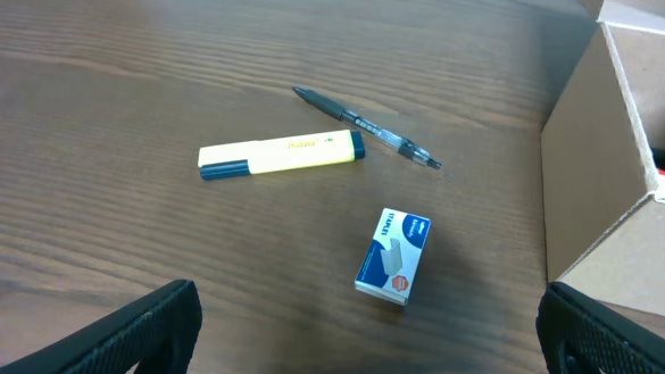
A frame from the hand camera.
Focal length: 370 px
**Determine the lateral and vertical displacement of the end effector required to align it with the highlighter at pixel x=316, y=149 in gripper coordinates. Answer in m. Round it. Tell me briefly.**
Go 0.04 m to the left and 0.03 m down.

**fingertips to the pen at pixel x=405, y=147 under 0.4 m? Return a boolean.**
true

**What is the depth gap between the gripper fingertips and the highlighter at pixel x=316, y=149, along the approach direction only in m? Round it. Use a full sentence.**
The remaining forward travel before the fingers are even with the highlighter is 0.18 m.

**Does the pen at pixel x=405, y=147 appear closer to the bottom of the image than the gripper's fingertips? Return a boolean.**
False.

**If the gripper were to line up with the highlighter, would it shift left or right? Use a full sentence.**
To reach the highlighter, the hand has to go left.

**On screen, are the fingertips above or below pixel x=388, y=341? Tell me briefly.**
In the picture, the fingertips are above pixel x=388, y=341.

